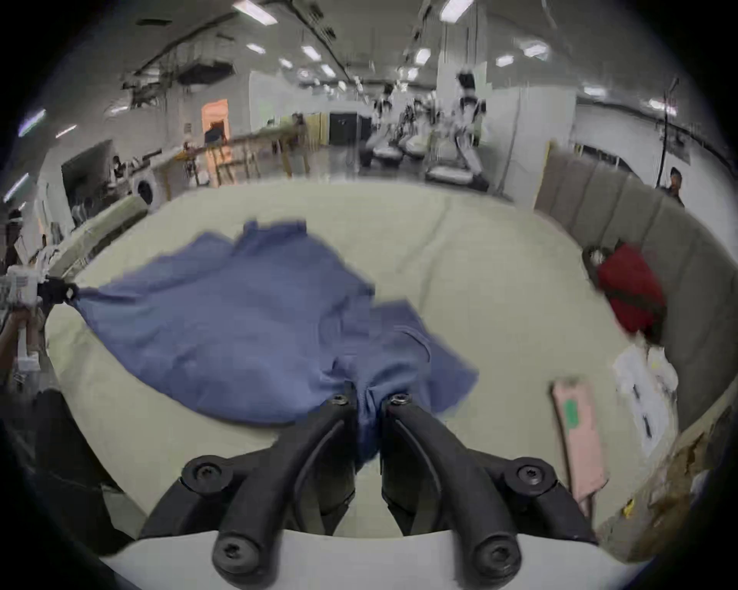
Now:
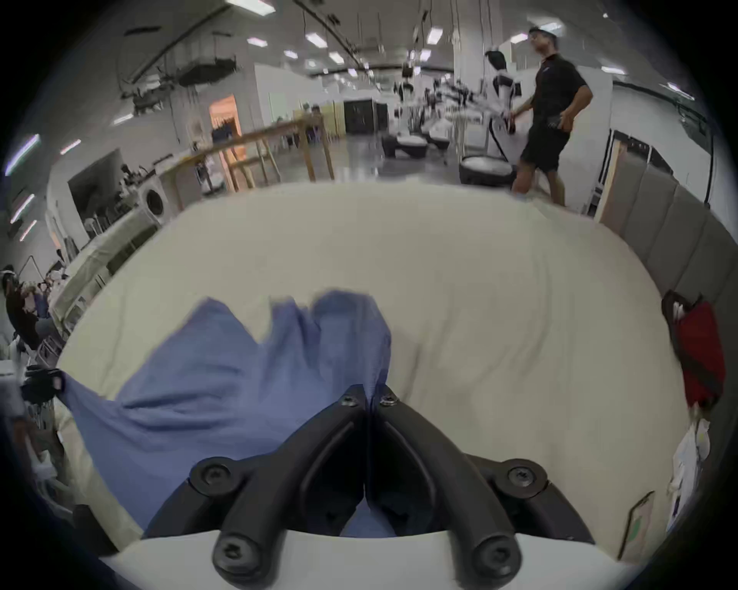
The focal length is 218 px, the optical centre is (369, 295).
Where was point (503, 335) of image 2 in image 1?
[389, 245]
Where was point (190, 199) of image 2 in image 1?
[179, 190]
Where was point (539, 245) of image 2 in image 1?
[447, 213]
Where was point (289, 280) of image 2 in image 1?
[263, 225]
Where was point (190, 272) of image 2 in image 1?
[193, 227]
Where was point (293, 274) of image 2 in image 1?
[266, 222]
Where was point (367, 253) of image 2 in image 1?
[315, 213]
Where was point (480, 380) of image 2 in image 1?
[364, 261]
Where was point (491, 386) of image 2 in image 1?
[371, 264]
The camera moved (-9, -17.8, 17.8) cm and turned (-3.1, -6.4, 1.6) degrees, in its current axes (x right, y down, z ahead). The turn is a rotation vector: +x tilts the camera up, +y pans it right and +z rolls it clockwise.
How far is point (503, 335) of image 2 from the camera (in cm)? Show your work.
In image 1: (389, 245)
Lens distortion: too large to triangulate
Depth by eye ≈ 24.7 cm
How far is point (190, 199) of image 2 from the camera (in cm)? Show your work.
In image 1: (179, 190)
Lens distortion: too large to triangulate
Depth by eye ≈ 176.0 cm
